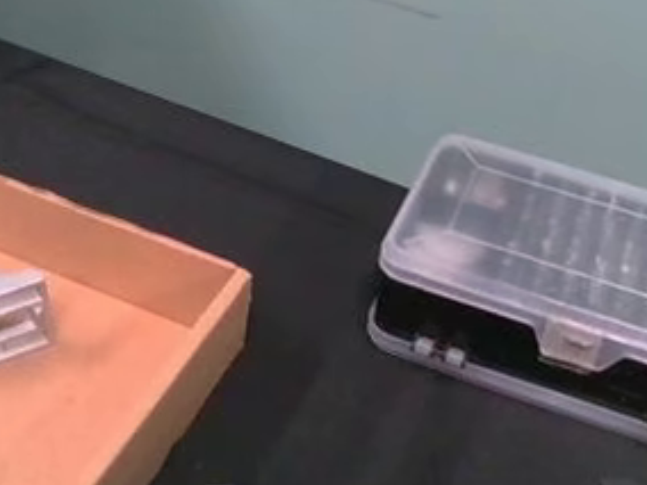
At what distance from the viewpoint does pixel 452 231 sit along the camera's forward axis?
344 mm

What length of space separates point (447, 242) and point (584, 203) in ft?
0.218

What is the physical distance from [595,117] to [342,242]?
0.341 metres

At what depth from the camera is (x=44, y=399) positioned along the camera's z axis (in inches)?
12.75

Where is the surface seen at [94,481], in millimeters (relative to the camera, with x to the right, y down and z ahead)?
(-64, 67, 256)

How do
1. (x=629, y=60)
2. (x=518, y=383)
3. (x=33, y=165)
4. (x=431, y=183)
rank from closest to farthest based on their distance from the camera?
(x=518, y=383)
(x=431, y=183)
(x=33, y=165)
(x=629, y=60)

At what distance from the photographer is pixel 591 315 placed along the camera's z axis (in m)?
0.318

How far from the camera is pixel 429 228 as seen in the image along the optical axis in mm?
344

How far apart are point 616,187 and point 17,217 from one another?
0.806 ft

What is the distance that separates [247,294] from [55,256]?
0.088 m

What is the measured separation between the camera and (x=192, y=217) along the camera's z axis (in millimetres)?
408

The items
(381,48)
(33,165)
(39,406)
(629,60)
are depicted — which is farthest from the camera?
(381,48)

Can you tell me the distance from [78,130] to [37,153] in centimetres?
2.6

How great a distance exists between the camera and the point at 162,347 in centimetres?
34.9

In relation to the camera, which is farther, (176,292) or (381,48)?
(381,48)

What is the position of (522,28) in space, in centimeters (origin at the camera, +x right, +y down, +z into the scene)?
(14.8, -15.9, 65.3)

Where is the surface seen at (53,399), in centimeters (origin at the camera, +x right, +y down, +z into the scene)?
(-9.6, 5.6, 32.4)

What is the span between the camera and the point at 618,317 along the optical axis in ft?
1.042

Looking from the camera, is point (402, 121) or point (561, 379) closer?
point (561, 379)

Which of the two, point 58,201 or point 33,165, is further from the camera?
point 33,165

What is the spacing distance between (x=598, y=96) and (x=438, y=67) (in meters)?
0.126

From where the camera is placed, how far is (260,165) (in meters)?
0.441

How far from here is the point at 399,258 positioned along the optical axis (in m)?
0.330
